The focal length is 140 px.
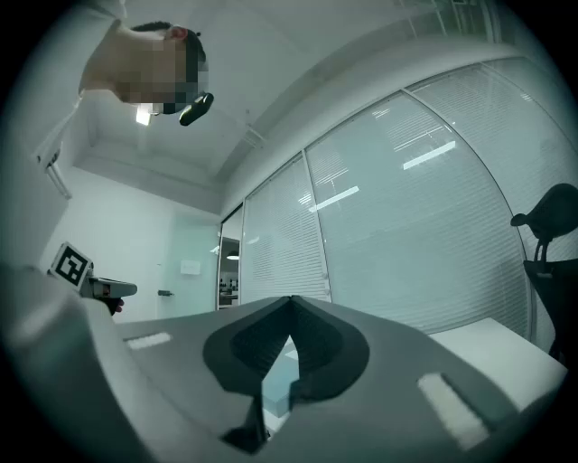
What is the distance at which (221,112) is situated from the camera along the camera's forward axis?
145.9cm

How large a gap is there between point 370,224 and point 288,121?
1.631m

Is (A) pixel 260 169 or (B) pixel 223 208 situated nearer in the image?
(A) pixel 260 169

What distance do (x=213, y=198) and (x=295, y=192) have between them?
6.355ft

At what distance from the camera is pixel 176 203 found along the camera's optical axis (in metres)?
1.804

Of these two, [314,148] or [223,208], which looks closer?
[314,148]

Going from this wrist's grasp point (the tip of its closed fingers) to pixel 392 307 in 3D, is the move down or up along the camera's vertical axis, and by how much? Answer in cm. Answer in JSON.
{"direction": "down", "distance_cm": 32.2}

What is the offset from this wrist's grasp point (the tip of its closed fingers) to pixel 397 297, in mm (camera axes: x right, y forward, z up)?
(504, 394, -267)

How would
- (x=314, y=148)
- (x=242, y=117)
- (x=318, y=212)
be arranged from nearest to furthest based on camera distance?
(x=318, y=212) → (x=314, y=148) → (x=242, y=117)

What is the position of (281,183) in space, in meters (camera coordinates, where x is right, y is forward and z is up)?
(-0.097, 1.317, 0.451)

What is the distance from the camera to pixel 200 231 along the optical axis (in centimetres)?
196.6

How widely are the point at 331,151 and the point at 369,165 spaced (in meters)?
0.352

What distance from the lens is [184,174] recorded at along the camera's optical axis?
203.5cm

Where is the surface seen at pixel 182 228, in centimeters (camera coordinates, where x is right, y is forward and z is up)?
(-165.2, 176.5, 0.1)

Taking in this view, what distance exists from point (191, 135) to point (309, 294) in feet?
8.907

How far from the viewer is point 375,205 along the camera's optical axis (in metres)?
0.673

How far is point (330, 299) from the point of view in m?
0.715

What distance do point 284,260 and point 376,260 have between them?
656 millimetres

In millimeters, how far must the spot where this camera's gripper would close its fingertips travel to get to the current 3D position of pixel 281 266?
981

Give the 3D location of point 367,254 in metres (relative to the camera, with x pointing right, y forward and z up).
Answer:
(0.397, 0.653, -0.137)

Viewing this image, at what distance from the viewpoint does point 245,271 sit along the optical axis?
1.382 meters

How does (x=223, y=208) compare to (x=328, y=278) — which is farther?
(x=223, y=208)

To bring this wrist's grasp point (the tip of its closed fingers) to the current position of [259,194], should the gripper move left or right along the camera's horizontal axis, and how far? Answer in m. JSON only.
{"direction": "left", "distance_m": 0.361}

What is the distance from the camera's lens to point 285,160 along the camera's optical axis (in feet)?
4.185

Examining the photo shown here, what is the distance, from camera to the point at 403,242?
54.2 centimetres

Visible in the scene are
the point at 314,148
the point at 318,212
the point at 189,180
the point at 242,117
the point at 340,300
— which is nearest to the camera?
the point at 340,300

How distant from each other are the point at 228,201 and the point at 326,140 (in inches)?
70.60
